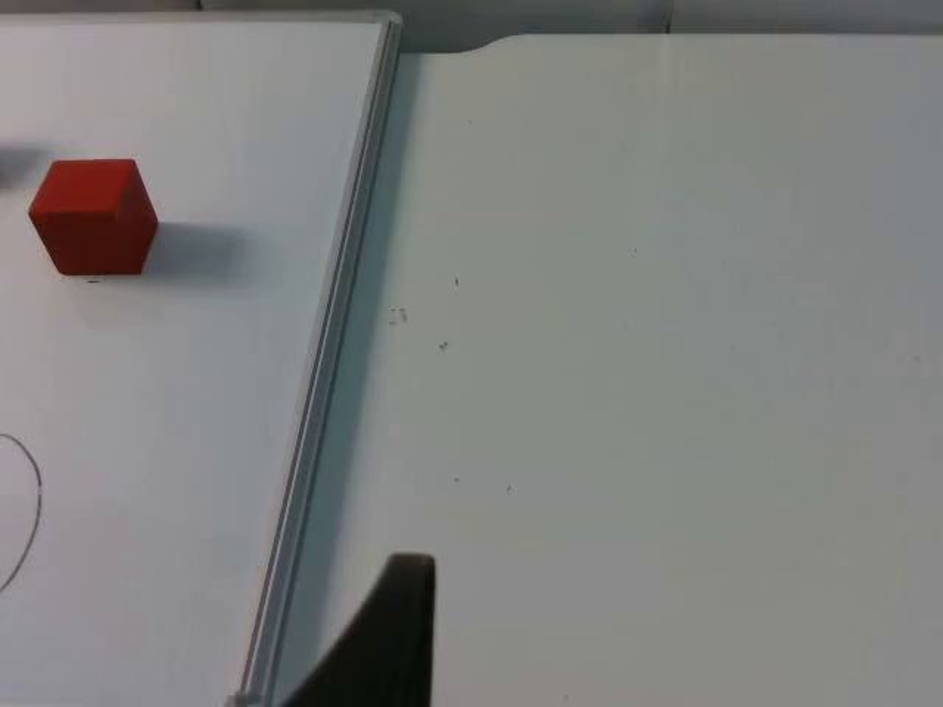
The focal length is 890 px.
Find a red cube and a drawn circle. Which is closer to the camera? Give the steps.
Red cube: pixel (93, 217), depth ~ 51.2 cm
Drawn circle: pixel (27, 479), depth ~ 45.9 cm
Compare the depths: 45.9 < 51.2
Closer to the camera: drawn circle
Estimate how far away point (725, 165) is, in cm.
61.2
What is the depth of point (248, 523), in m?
0.44
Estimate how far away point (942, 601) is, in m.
0.41
